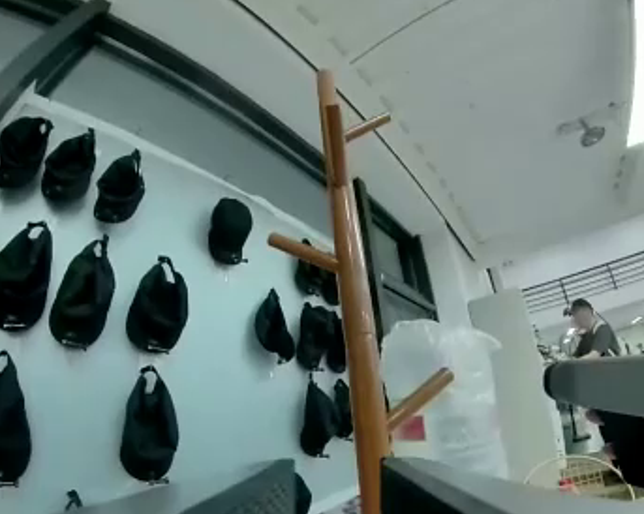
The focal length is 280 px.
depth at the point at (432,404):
0.52 meters
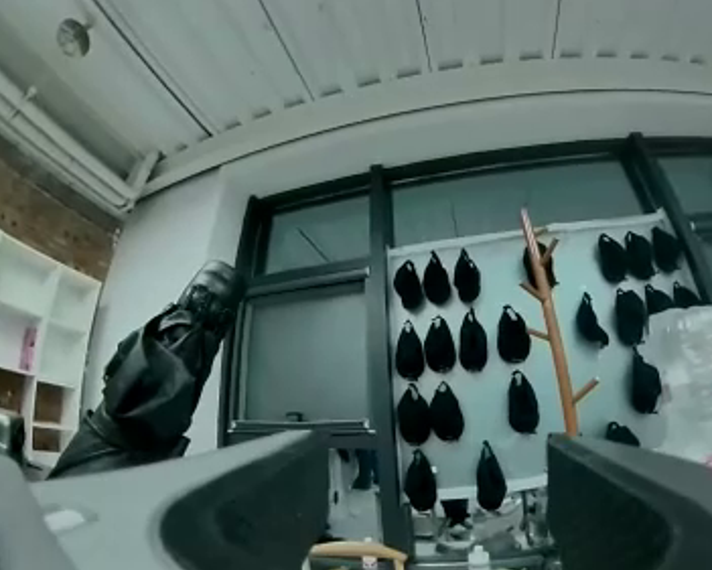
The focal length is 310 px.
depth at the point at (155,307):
1.73 meters
